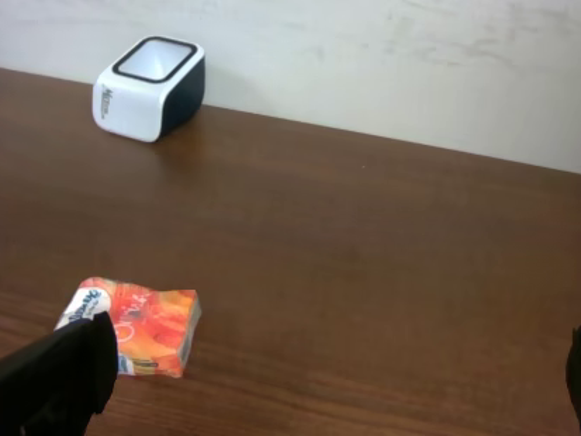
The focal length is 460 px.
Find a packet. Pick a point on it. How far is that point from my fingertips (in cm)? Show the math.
Where the fingertips would meet: at (329, 348), depth ≈ 9.5 cm
Packet: at (155, 315), depth ≈ 27.5 cm
Ahead = object depth - fingertip depth = 27.5 - 9.5 = 18.0 cm
Right of the fingertips ≈ -10.6 cm
Down from the fingertips ≈ 4.7 cm
Distance = √(ahead² + right² + down²) = √(18.0² + (-10.6)² + 4.7²) = 21.4 cm
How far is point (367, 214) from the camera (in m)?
0.46
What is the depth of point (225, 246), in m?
0.38
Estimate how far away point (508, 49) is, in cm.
55.7
